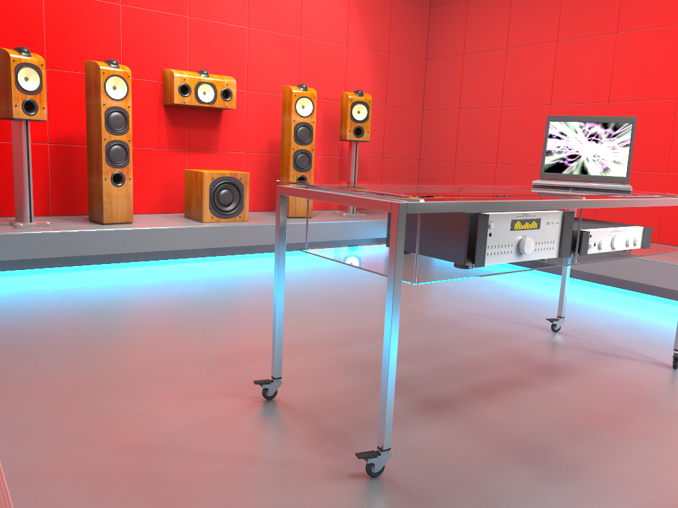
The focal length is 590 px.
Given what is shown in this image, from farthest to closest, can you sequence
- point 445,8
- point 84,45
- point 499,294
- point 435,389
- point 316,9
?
point 445,8
point 316,9
point 84,45
point 499,294
point 435,389

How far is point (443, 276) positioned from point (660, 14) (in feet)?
12.0

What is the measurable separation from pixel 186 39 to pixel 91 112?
1.10 metres

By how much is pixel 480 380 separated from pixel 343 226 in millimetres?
2676

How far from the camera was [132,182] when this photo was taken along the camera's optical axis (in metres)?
3.89

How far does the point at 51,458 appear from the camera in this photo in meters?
1.46

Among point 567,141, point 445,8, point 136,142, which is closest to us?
point 567,141

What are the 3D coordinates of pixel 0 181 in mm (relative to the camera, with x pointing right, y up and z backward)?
(-2255, 483, -3910)

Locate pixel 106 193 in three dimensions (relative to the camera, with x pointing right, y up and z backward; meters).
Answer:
(-1.50, 0.39, -3.78)

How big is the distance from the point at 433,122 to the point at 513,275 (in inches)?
92.7

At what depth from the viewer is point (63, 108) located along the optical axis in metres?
4.06

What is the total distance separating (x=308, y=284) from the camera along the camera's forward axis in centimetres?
351

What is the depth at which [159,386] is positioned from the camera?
1.92 metres

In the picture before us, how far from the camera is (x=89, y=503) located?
128 centimetres

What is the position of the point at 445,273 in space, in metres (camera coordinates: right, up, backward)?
(0.28, -0.05, -1.54)

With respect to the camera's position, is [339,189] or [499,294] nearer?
[339,189]

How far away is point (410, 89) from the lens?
5861mm

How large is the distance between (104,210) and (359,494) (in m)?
3.00

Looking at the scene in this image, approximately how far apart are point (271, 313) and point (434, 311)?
834mm

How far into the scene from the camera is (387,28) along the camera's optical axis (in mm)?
5564

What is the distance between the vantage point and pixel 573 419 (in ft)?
5.96

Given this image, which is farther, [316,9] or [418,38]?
[418,38]

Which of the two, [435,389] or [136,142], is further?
[136,142]
